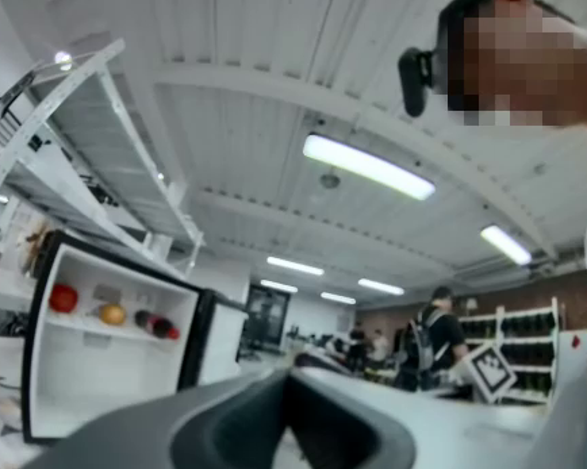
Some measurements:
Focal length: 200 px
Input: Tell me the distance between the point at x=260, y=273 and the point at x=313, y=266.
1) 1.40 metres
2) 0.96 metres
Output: 1
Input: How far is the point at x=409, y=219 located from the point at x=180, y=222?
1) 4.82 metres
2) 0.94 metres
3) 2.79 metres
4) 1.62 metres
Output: 3
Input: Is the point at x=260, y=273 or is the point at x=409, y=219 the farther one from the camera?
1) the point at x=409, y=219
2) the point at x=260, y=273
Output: 2
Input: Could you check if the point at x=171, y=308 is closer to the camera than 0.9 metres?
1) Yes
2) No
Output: 1
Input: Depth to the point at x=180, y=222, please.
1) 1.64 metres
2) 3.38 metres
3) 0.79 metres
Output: 1
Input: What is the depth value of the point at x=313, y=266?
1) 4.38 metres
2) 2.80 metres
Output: 1
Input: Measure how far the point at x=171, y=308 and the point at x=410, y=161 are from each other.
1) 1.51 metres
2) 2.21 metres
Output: 2
